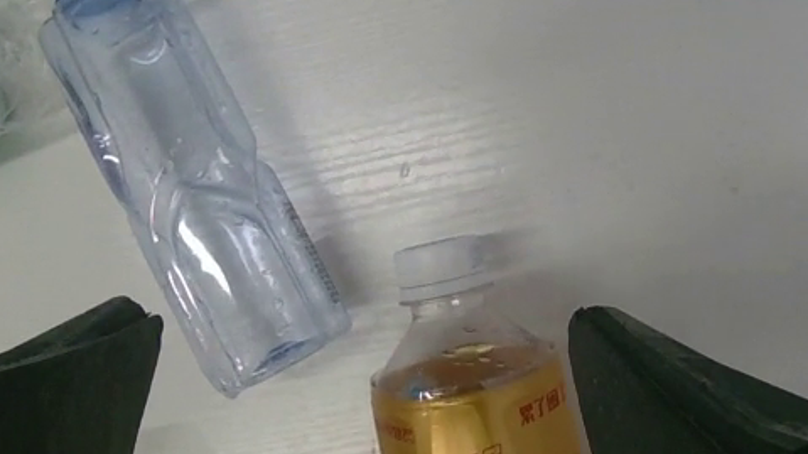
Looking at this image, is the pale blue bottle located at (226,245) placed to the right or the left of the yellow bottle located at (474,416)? left
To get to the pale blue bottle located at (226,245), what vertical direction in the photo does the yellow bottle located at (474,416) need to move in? up
